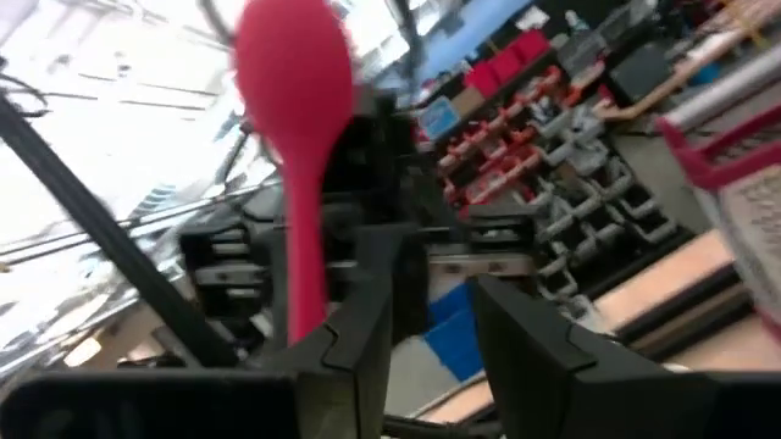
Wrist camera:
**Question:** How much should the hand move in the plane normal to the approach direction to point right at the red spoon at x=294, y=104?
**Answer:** Left by 4.2 centimetres, up by 4.7 centimetres.

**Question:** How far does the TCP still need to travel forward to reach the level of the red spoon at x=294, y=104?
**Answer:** 3.6 centimetres.

